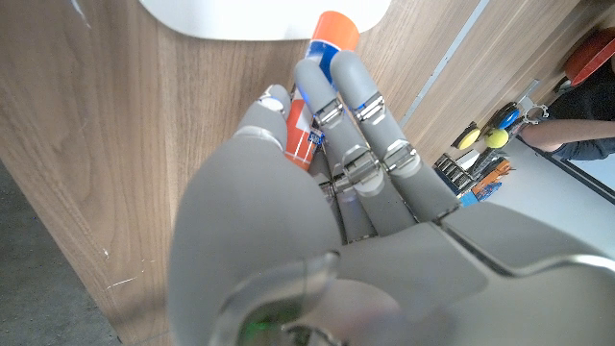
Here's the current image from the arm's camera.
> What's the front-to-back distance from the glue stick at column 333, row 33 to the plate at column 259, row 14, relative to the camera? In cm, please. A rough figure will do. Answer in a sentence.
Along the optical axis, the plate at column 259, row 14 lies beyond the glue stick at column 333, row 33 by 4 cm.
